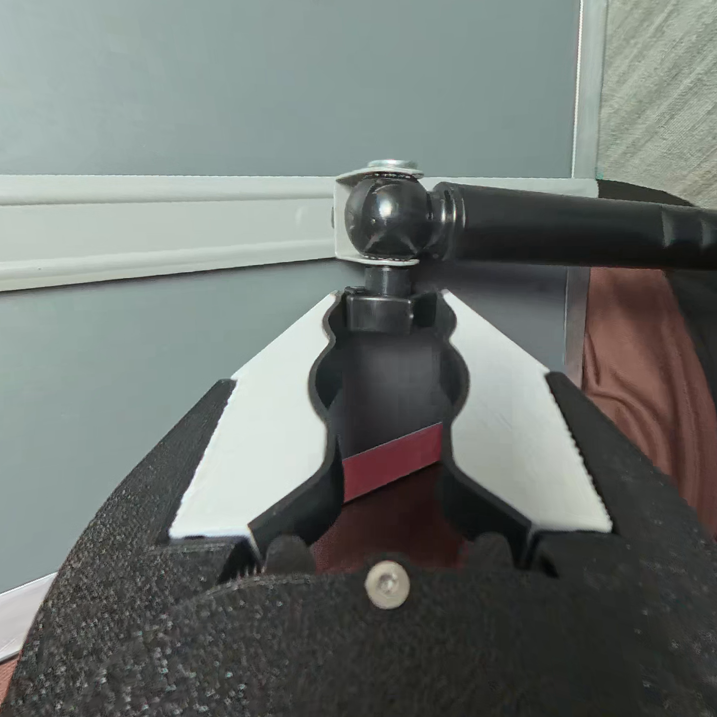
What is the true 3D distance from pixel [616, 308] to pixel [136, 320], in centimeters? A straight line from pixel [616, 308] to pixel [136, 320] would be 26.9 centimeters long.
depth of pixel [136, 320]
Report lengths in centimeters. From the lens, pixel [136, 320] is about 12.7 centimeters away.
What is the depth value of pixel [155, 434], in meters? The camera is separated from pixel [155, 434] by 0.138 meters.
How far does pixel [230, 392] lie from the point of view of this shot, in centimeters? Pixel [230, 392] sits 9.3 centimeters from the camera.
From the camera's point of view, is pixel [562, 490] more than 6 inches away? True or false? False
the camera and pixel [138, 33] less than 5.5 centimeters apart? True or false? False
